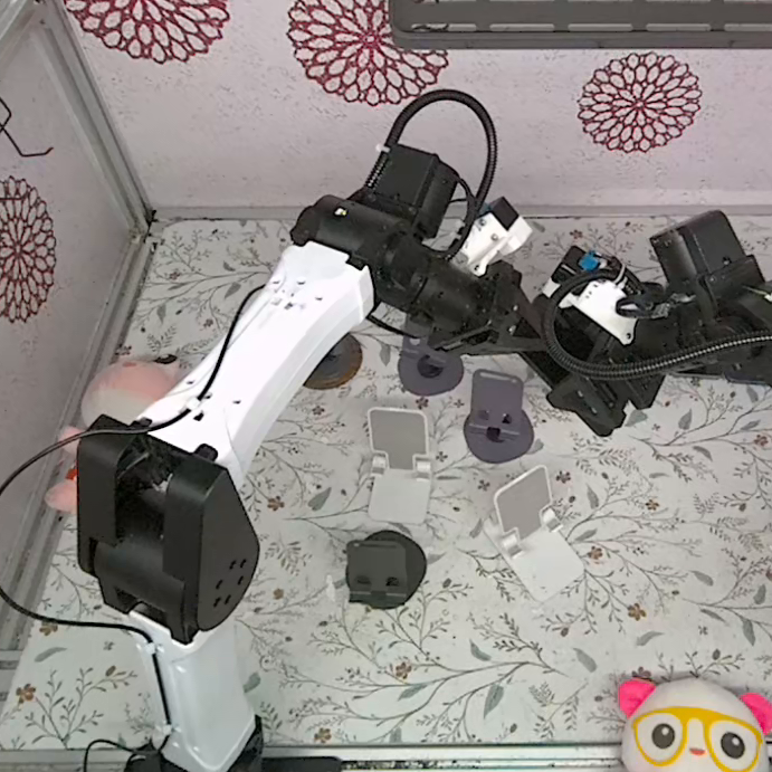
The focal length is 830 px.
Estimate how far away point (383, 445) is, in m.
0.917
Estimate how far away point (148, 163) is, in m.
1.214
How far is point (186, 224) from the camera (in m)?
1.250
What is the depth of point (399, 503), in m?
0.941
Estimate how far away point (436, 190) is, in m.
0.697
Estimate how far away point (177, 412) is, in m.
0.498
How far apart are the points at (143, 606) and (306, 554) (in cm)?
38.2
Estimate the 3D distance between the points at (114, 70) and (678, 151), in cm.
77.9
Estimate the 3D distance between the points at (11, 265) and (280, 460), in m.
0.387
